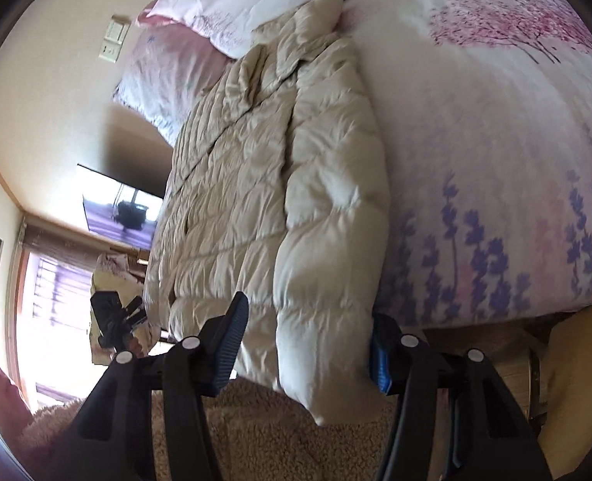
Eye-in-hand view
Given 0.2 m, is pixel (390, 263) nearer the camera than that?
Yes
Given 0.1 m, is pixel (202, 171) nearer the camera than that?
No
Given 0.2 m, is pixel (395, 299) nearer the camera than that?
Yes
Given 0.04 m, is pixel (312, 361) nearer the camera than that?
No
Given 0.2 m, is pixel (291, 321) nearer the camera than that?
Yes
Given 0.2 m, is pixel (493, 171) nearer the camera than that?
Yes
